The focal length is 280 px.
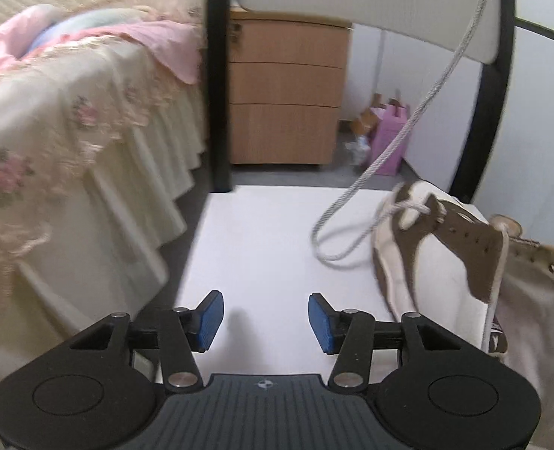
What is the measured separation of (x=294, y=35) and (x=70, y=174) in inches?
29.82

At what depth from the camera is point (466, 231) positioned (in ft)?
0.39

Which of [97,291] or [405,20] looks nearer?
[405,20]

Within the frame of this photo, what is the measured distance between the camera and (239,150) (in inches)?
38.62

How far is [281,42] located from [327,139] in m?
0.39

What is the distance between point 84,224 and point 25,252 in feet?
0.40

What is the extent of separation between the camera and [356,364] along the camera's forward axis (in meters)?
0.06

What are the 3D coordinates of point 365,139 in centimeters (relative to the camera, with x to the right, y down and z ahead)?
(34.6, -33.3, 102.3)

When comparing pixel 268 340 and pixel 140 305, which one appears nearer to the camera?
pixel 268 340

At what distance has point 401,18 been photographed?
0.20 metres

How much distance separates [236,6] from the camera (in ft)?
0.67

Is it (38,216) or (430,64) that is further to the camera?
(430,64)

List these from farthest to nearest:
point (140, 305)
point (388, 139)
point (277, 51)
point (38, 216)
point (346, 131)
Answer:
point (346, 131)
point (388, 139)
point (277, 51)
point (140, 305)
point (38, 216)

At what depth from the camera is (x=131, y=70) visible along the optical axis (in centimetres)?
40.3

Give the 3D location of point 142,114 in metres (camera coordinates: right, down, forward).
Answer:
(-0.258, -0.218, 0.473)

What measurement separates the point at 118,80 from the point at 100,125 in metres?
0.11

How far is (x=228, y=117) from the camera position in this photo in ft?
0.82

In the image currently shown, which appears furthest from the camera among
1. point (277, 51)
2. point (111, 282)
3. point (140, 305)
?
point (277, 51)

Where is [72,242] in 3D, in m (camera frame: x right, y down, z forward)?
(-0.229, 0.018, 0.255)

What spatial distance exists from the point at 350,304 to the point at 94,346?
0.560 feet

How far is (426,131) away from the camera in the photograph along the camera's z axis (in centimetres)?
89.2

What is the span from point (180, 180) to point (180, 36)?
18.38 inches

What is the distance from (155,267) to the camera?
42.2 centimetres
